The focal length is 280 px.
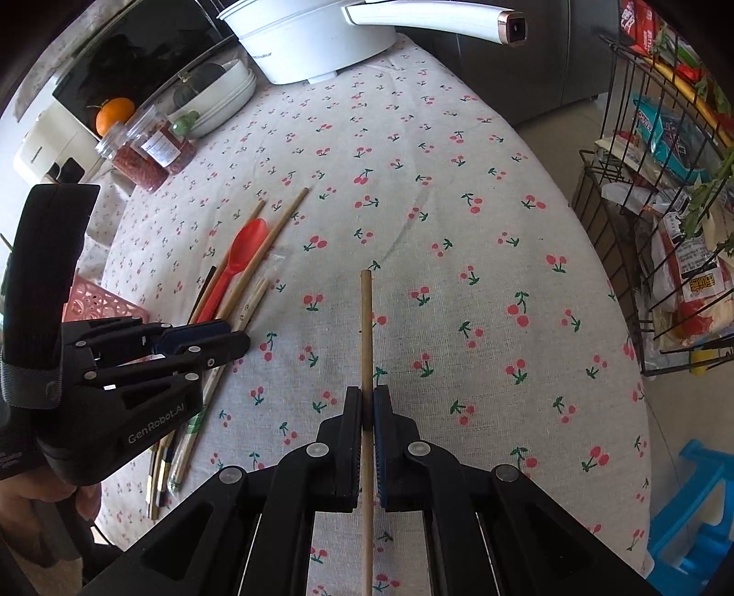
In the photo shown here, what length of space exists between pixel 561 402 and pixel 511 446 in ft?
0.110

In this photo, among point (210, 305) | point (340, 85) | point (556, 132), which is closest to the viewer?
point (210, 305)

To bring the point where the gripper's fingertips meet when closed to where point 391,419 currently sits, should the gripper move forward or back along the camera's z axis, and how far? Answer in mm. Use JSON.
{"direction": "back", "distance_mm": 34}

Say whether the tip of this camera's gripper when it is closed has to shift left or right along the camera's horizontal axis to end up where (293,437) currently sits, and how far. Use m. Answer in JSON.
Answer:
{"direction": "left", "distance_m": 0.044}

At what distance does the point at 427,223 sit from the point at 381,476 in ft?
0.478

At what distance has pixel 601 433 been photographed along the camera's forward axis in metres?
0.098

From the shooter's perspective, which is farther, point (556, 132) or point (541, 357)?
point (556, 132)

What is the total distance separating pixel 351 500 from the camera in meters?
0.066

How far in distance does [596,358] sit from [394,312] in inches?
4.57

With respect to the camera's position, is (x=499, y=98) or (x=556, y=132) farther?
(x=556, y=132)

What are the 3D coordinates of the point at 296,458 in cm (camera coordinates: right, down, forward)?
(-2.2, 4.1, 7.6)

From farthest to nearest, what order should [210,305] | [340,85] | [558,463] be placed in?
[340,85], [210,305], [558,463]

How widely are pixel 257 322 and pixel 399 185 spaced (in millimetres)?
138

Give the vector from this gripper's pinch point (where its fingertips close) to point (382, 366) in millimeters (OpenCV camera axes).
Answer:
(6, -13, 17)

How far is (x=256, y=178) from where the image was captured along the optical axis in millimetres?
240

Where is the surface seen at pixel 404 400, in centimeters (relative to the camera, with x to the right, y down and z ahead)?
(1.8, 3.9, 13.7)

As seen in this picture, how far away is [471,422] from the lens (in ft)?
0.403

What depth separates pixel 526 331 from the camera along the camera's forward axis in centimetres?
12.8

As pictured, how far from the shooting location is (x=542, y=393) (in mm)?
116

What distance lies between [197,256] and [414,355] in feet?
0.722

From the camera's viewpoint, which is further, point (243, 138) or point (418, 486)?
point (243, 138)

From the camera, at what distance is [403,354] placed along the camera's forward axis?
14.5cm

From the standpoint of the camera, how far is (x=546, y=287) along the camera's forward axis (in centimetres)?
13.2

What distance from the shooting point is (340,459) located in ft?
0.254

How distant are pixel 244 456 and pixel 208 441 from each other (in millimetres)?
36

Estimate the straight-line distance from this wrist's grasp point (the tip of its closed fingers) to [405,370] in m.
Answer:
0.025

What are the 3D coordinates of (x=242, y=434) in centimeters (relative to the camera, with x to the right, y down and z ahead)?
(-8.1, 7.2, 15.9)
